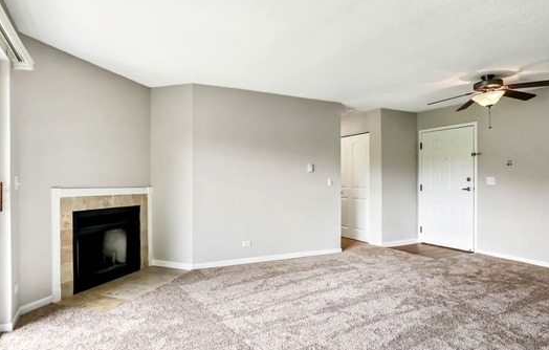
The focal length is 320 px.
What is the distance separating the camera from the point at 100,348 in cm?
212

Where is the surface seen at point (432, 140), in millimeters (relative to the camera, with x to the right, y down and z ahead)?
(2778, -600, 5945)

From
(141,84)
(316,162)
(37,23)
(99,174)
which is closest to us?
(37,23)

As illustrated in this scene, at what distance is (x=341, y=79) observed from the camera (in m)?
4.08

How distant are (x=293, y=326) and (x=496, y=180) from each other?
4229 millimetres

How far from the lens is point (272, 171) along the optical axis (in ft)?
15.3

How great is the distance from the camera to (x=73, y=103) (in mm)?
3134

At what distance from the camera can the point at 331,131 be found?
5.24 meters

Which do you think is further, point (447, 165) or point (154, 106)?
point (447, 165)

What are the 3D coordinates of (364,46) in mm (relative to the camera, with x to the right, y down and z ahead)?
(825, -1193, 3101)

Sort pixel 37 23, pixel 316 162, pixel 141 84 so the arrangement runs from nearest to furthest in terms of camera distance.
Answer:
1. pixel 37 23
2. pixel 141 84
3. pixel 316 162

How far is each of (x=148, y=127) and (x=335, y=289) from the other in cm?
307

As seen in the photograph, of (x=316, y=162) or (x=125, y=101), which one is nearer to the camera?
(x=125, y=101)

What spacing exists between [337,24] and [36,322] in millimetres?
3402

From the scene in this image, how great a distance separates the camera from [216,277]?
3768 mm

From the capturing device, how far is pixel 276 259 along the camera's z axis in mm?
4646

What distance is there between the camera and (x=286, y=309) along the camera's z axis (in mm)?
2856

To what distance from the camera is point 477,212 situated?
17.4 ft

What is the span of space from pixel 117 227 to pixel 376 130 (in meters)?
4.44

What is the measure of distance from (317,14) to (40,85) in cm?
246

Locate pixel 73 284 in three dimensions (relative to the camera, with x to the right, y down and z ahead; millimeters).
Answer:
(-2027, 1104, 3136)

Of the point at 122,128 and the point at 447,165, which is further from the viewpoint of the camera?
the point at 447,165

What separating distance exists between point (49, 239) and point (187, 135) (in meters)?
1.92
